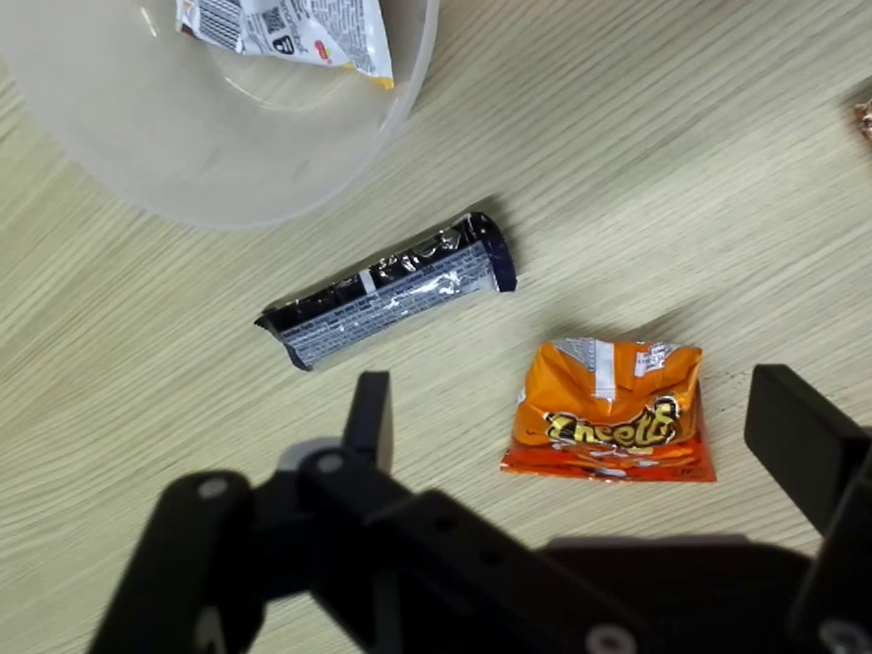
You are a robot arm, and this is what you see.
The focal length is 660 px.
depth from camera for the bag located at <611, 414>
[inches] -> About 13 in from the camera.
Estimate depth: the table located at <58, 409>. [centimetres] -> Close to 48 cm.
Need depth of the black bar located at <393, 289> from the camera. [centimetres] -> I'd say 36 cm.
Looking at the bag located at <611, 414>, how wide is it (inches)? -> Probably around 4 in.
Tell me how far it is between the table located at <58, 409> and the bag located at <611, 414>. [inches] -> Close to 15 in.
